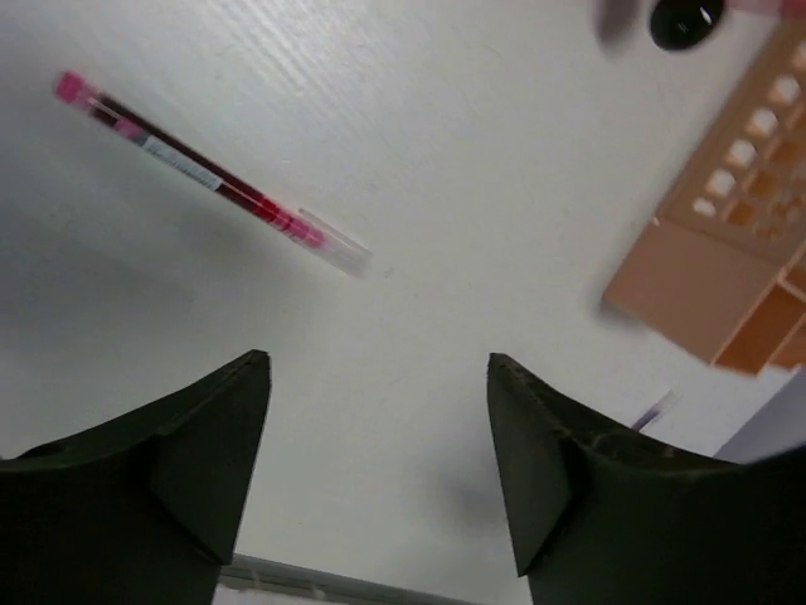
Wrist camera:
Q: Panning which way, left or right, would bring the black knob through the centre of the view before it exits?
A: Right.
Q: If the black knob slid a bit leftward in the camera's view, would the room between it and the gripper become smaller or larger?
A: Smaller.
